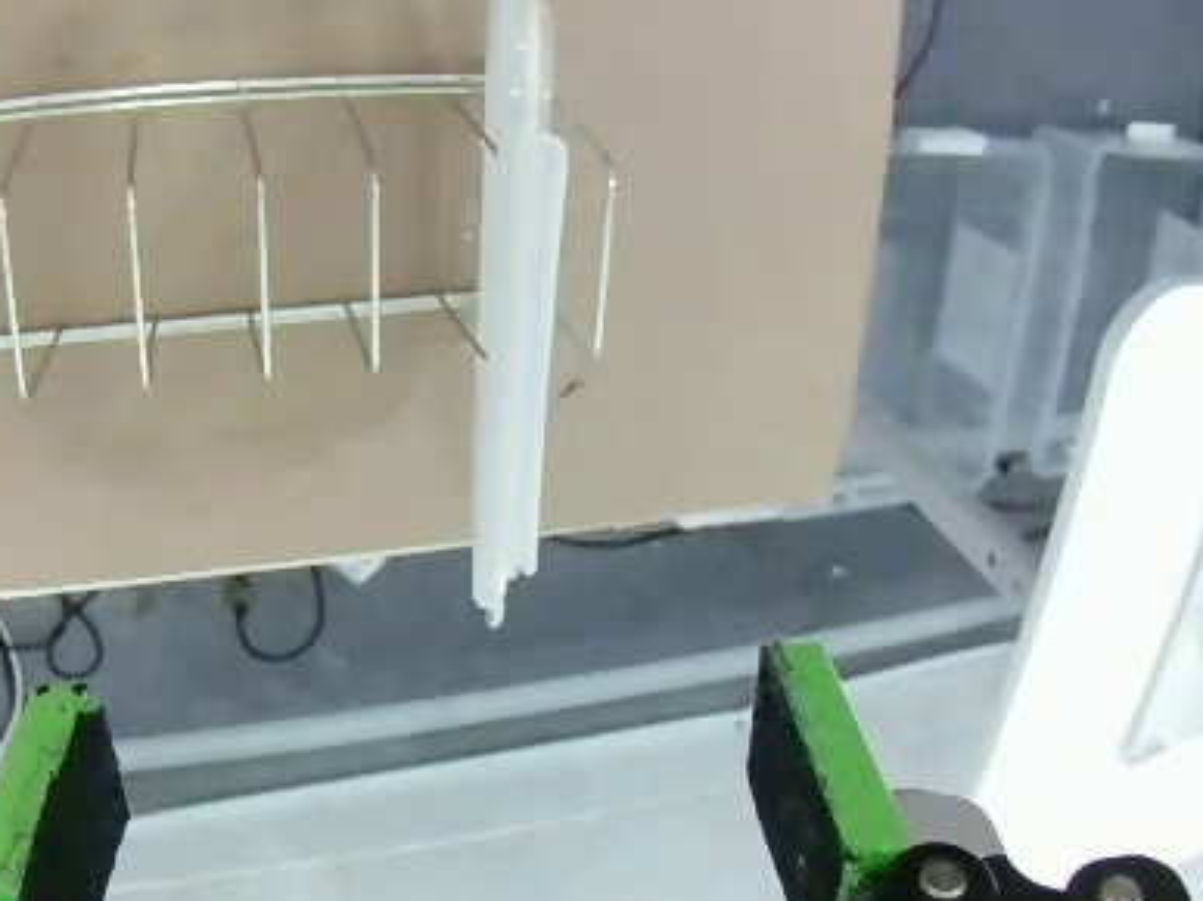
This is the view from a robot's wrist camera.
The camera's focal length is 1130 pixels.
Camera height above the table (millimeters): 416
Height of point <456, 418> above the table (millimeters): 0
